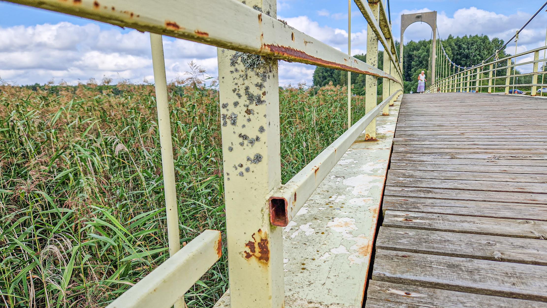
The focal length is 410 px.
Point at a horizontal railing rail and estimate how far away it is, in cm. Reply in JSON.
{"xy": [316, 171], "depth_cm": 190.0}
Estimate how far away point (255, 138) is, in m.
1.652
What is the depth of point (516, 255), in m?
2.173
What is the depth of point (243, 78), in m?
1.649
